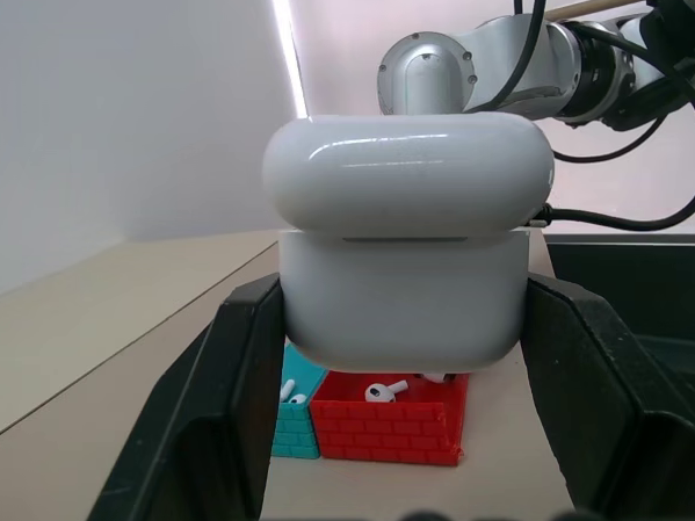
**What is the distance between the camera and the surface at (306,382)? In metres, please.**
Roughly 0.289 metres.

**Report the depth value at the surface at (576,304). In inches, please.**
Roughly 2.9 inches.

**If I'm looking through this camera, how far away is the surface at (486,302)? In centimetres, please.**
Roughly 8.7 centimetres.

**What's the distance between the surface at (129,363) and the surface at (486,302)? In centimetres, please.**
Roughly 37.0 centimetres.

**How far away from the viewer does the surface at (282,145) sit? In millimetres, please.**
Roughly 77 millimetres.

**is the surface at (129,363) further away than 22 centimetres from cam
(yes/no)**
Yes.

